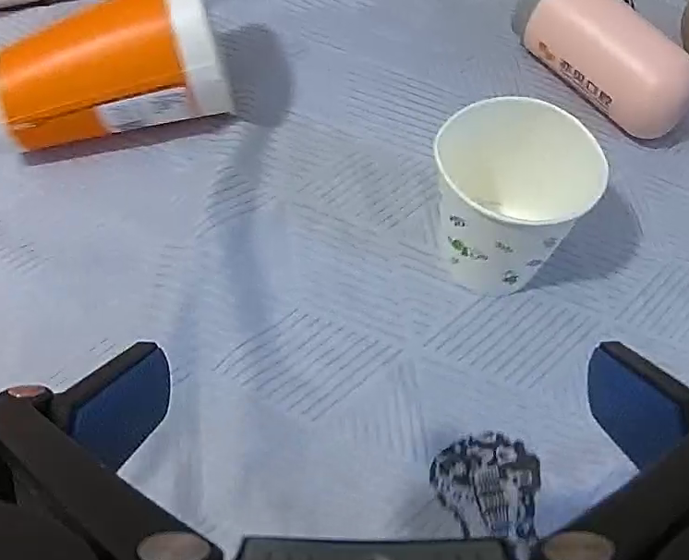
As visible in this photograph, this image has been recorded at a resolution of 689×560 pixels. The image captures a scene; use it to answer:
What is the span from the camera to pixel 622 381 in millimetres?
128

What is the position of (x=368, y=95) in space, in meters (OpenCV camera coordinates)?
(0.014, -0.106, 0.387)

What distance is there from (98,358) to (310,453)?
4.27 inches

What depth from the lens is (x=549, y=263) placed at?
338mm

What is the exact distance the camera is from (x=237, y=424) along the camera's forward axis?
0.970ft

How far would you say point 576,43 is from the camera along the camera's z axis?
1.171 ft

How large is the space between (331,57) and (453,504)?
26.5 centimetres

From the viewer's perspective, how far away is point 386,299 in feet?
1.074

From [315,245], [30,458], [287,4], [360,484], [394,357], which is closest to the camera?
[30,458]

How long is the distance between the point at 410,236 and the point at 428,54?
13.2 centimetres

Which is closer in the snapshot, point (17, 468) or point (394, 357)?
point (17, 468)

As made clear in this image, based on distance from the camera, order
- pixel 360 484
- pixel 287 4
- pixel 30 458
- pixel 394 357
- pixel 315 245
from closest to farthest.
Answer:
pixel 30 458 < pixel 360 484 < pixel 394 357 < pixel 315 245 < pixel 287 4

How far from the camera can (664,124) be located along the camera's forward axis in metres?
0.351

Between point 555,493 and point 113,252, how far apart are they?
0.240 m

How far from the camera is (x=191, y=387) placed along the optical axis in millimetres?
302

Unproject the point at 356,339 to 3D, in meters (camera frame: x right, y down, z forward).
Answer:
(0.006, 0.027, 0.318)

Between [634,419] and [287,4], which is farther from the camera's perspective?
[287,4]

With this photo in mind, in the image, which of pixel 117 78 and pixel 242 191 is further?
pixel 242 191

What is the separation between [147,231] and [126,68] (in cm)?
8.2

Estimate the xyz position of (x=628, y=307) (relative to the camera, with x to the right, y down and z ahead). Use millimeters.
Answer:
(142, 16, 327)

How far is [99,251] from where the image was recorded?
336 millimetres

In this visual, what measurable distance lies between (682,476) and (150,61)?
0.310 m

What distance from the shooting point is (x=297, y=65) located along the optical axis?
397 mm
